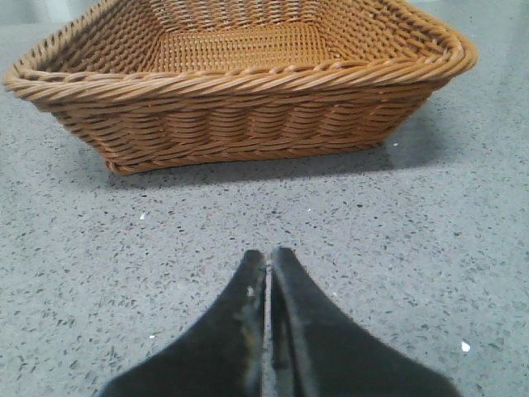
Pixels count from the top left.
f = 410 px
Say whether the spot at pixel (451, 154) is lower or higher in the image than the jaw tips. Higher.
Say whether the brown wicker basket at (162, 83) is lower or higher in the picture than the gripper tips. Higher.
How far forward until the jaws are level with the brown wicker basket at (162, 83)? 9.1 centimetres.
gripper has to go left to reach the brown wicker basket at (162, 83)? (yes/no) Yes.
